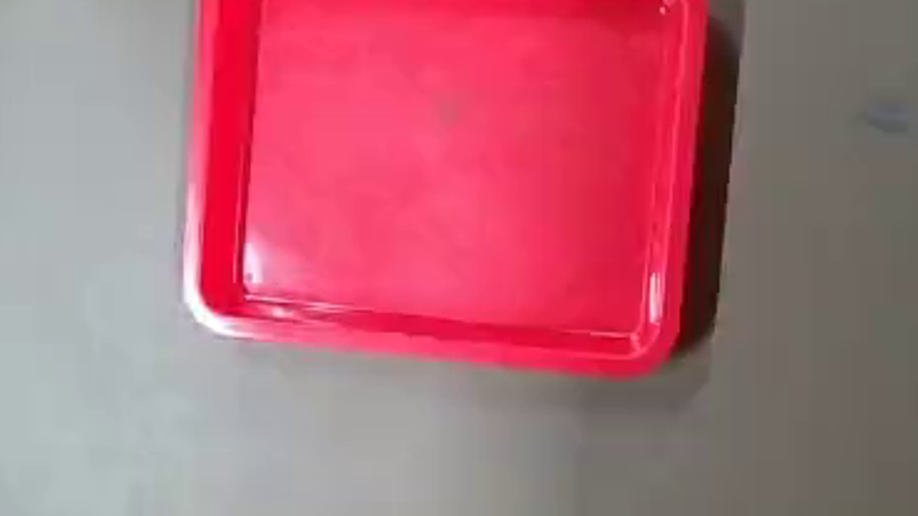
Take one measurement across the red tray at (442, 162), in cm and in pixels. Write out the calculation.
Actual span ≈ 32.9 cm
Edges: (192, 133), (690, 169)
Span in the image = √((690 − 192)² + (169 − 133)²) = 499 px
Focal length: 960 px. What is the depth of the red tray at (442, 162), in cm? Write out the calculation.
Depth = focal length × actual span ÷ span in the image = 960 × 32.9 ÷ 499 = 63.3 cm
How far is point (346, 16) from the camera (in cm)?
65.0
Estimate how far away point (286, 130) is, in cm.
65.9
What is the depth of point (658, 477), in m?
0.636
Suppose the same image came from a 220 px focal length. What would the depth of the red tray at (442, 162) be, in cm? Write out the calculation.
Depth = focal length × actual span ÷ span in the image = 220 × 32.9 ÷ 499 = 14.5 cm
